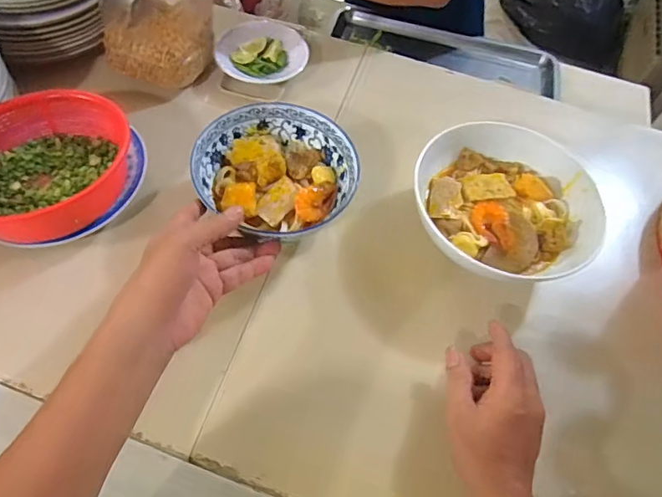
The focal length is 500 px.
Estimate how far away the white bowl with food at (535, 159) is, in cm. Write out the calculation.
Opposite edges: (415, 200), (602, 200)
Real size ≈ 20.9 cm
Size in pixels = 602 − 415 = 187 px
Depth = focal length × real size ÷ size in pixels = 500 × 20.9 ÷ 187 = 55.9 cm
